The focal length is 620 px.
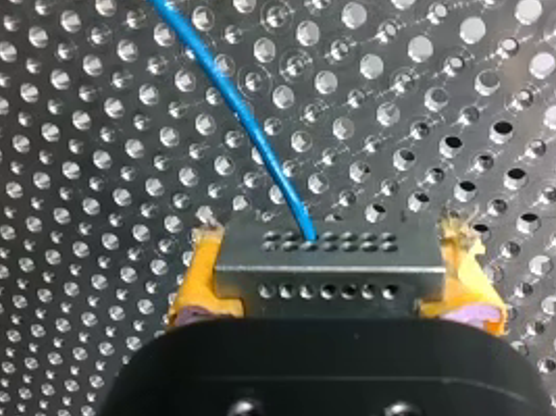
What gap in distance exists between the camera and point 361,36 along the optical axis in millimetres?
238

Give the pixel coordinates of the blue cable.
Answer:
(223,86)

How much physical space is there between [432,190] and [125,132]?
142mm

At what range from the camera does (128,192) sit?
314 millimetres

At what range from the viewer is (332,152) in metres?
0.264

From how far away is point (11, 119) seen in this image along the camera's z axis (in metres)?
0.315

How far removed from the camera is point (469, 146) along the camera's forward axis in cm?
24.2

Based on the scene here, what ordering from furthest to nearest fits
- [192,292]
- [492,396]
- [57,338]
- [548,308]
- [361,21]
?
[57,338]
[548,308]
[361,21]
[192,292]
[492,396]

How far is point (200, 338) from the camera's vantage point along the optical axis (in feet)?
0.293

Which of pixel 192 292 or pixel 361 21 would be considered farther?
pixel 361 21

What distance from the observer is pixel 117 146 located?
30.0cm

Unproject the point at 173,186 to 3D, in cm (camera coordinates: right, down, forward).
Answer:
(-4.9, -1.0, 29.9)

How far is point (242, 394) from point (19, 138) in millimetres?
277

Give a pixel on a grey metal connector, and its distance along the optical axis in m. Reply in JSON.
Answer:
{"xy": [325, 263], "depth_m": 0.124}

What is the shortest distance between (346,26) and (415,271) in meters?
0.144

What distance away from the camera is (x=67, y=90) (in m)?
0.296

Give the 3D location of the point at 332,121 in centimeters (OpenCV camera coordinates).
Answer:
(2.2, -3.6, 25.7)

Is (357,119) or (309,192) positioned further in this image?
(309,192)

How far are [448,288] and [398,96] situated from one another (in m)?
0.133
